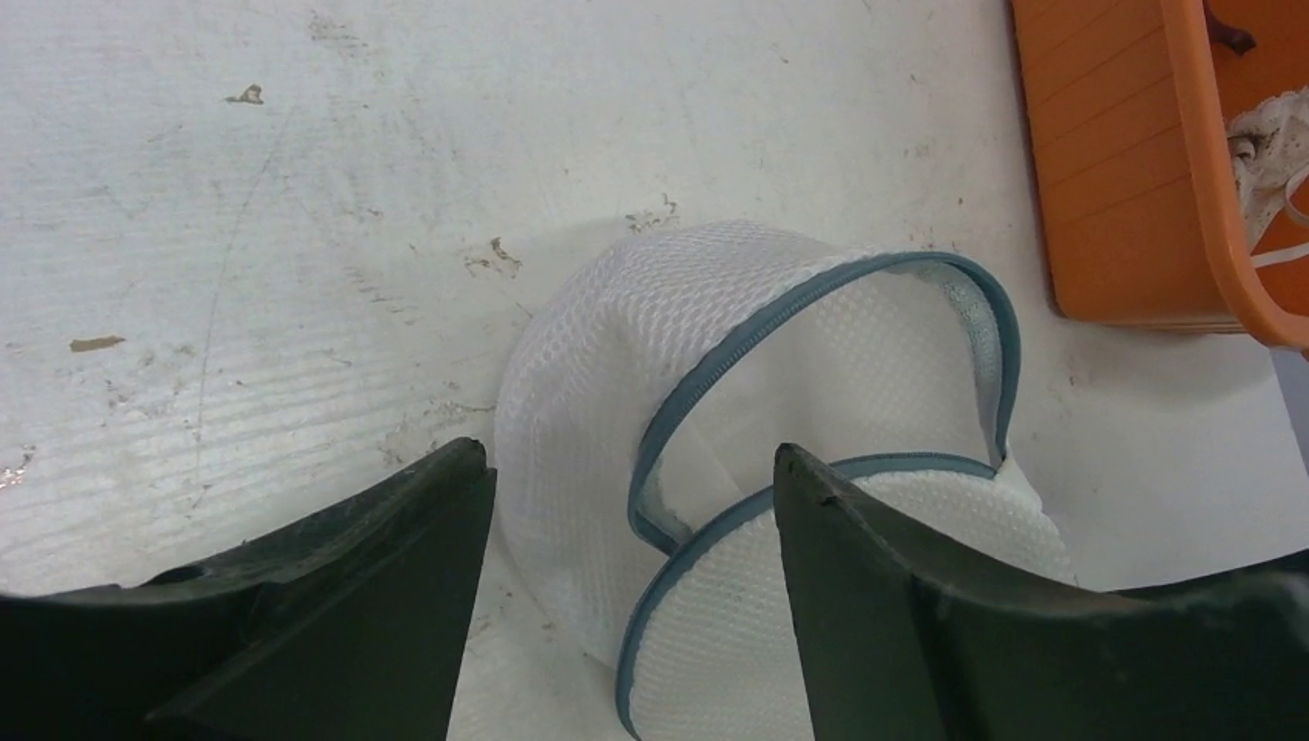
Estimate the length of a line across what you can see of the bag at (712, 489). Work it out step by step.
Actual size: about 16.6 cm
Opposite edges: (505, 535), (1007, 424)
Size in pixels = sqrt((1007 - 505)^2 + (535 - 424)^2) = 514 px
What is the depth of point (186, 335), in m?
0.20
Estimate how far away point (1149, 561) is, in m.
0.41
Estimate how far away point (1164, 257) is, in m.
0.33
